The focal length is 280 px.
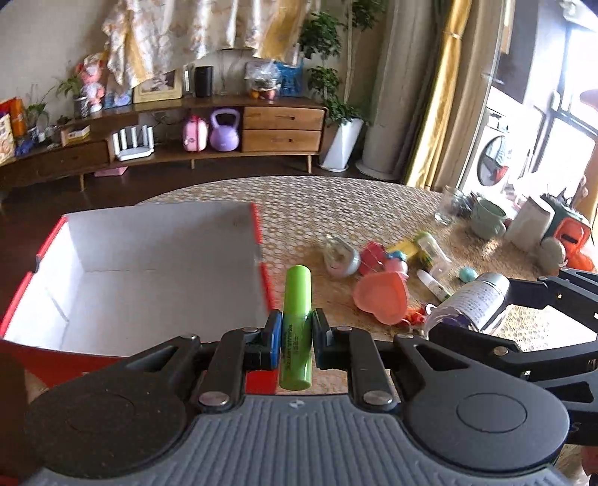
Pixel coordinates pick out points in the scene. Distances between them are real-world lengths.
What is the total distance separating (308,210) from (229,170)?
4.561 feet

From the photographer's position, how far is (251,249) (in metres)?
0.391

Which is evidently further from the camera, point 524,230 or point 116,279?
point 524,230

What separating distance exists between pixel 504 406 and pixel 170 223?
1.223ft

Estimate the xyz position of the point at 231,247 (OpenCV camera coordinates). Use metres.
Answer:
(-0.091, -0.002, 0.383)

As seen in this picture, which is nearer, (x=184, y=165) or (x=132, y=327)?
(x=132, y=327)

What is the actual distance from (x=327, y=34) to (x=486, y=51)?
104.9 centimetres

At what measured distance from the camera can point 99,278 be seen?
34.6 cm

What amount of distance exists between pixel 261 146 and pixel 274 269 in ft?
4.648

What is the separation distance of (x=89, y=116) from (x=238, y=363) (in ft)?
6.444

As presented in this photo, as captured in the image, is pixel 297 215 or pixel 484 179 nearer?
pixel 297 215

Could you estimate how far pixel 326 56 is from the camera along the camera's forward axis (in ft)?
5.018

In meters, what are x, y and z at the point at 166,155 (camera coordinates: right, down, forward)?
(-0.812, -0.584, 1.544)

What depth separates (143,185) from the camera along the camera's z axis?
1.556 meters

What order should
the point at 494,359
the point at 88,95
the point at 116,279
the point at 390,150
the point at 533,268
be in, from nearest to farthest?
the point at 494,359
the point at 116,279
the point at 533,268
the point at 88,95
the point at 390,150

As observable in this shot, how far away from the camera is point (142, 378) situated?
60mm

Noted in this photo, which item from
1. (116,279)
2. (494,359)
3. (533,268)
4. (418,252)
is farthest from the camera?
(533,268)

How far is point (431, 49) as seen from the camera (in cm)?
131.2

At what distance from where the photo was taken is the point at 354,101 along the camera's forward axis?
1767 millimetres

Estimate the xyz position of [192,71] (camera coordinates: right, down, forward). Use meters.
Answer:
(-0.674, -1.156, 1.459)

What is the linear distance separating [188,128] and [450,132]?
168.3 cm

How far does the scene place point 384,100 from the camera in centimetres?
165.6

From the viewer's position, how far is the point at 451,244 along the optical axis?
1.756ft
